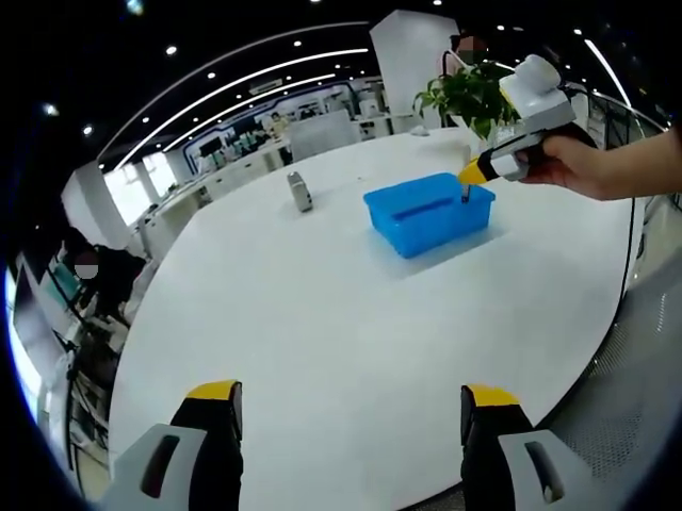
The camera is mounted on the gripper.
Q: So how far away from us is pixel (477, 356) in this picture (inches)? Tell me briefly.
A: The range from the camera to pixel (477, 356) is 6.9 inches.
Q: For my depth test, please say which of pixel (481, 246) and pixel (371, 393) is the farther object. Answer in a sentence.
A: Measured from the camera, the farther of pixel (481, 246) and pixel (371, 393) is pixel (481, 246).
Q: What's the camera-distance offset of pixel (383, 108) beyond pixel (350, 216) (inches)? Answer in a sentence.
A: Along the viewing axis, pixel (383, 108) lies beyond pixel (350, 216) by 96.0 inches.
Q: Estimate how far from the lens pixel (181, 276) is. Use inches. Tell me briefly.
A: Pixel (181, 276) is at a depth of 17.1 inches.
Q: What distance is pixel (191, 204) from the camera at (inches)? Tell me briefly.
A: In camera coordinates, pixel (191, 204) has a depth of 103.2 inches.
